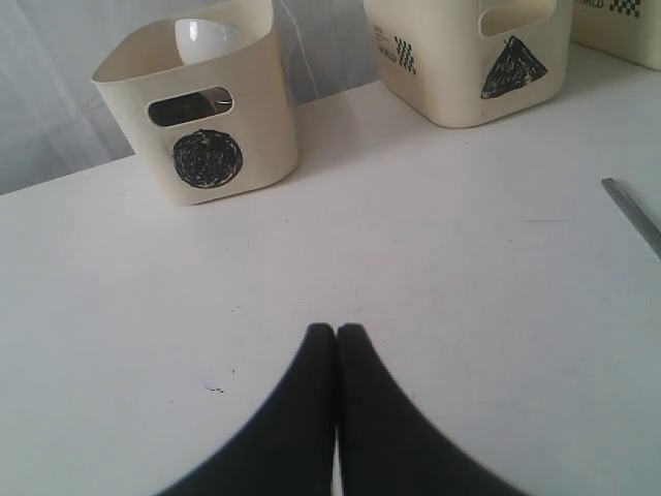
What's the z-distance of the spot at (27, 157) from the camera (centimetres)? Return JSON.
Answer:
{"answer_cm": 72.8}
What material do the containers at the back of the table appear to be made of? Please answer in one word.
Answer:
Plastic
Range to the spot at (197, 31) (centimetres)? Return JSON.
Answer:
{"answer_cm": 51.7}
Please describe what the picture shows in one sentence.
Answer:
The picture shows a white tabletop with cream-coloured bins along its far side, one marked with a dark scribbled circle and another with a dark triangle, while a thin grey object lies at the right and dark gripper fingers extend from the bottom edge.
How far from the camera would you say the spot at (53, 398) is (centimetres)? Return JSON.
Answer:
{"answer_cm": 34.3}
Need to know the nearer one: the circle tub at (196, 114) or the spot at (53, 137). Return JSON.
Answer:
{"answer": "circle tub at (196, 114)"}
